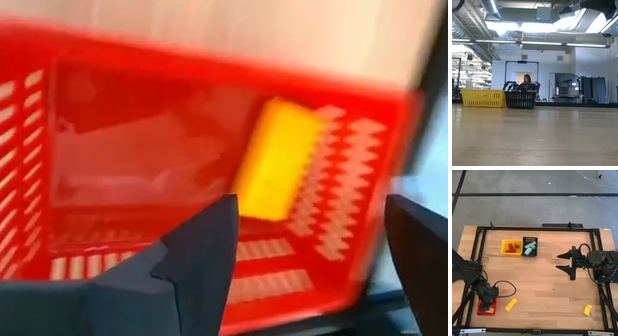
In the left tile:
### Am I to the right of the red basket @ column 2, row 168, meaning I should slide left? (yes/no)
Yes

